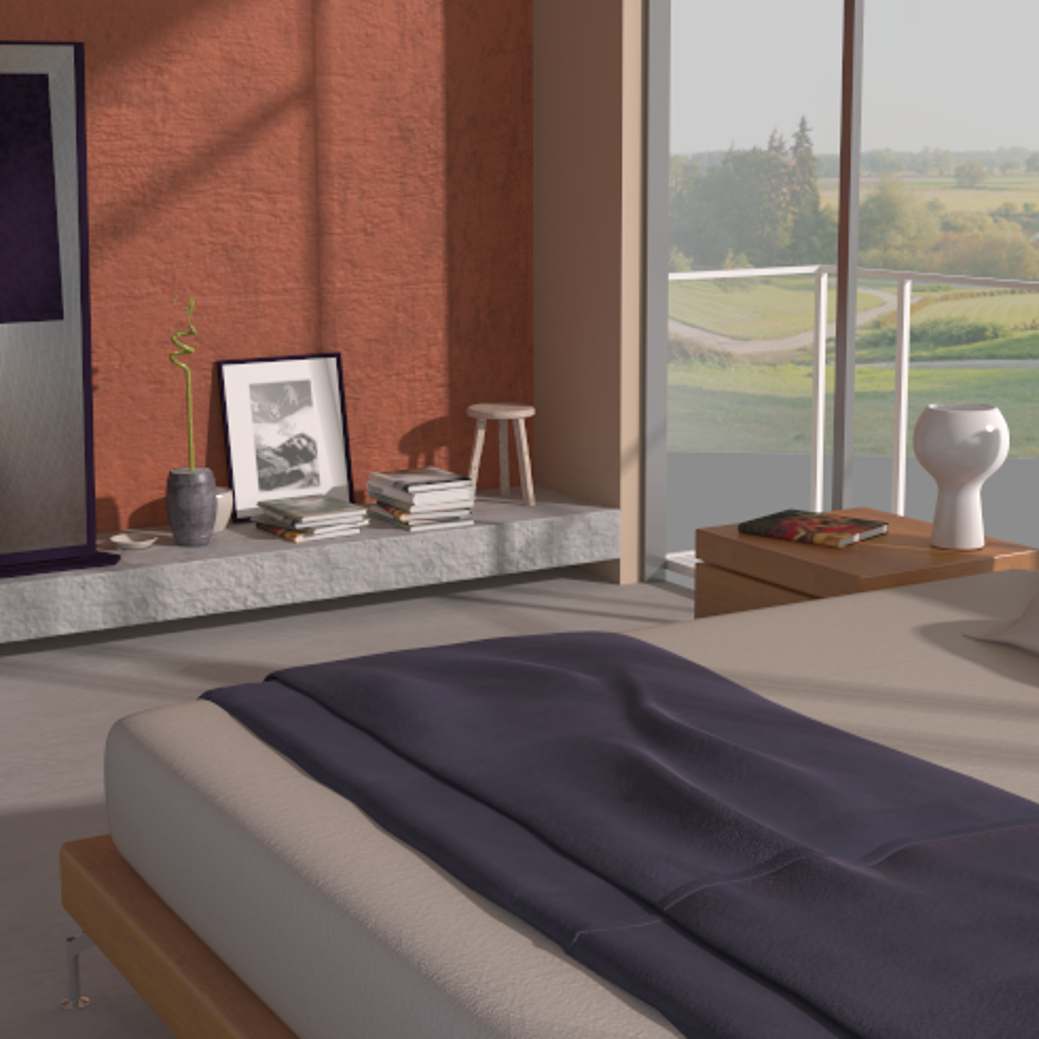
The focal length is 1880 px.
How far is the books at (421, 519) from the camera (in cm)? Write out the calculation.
Edges: (370, 512), (473, 518)
Real size ≈ 35.4 cm
Size in the image = √((473 − 370)² + (518 − 512)²) = 103 px
Distance = focal length × real size ÷ size in the image = 1880 × 35.4 ÷ 103 = 646.1 cm
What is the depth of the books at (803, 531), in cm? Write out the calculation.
Edges: (738, 524), (886, 532)
Real size ≈ 37.3 cm
Size in the image = √((886 − 738)² + (532 − 524)²) = 148 px
Distance = focal length × real size ÷ size in the image = 1880 × 37.3 ÷ 148 = 473.8 cm
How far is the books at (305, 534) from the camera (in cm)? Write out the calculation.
Edges: (260, 530), (364, 528)
Real size ≈ 34.6 cm
Size in the image = √((364 − 260)² + (530 − 528)²) = 104 px
Distance = focal length × real size ÷ size in the image = 1880 × 34.6 ÷ 104 = 625.5 cm
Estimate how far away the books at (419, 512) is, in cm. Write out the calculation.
Edges: (377, 508), (472, 507)
Real size ≈ 32.3 cm
Size in the image = √((472 − 377)² + (508 − 507)²) = 95 px
Distance = focal length × real size ÷ size in the image = 1880 × 32.3 ÷ 95 = 639.2 cm
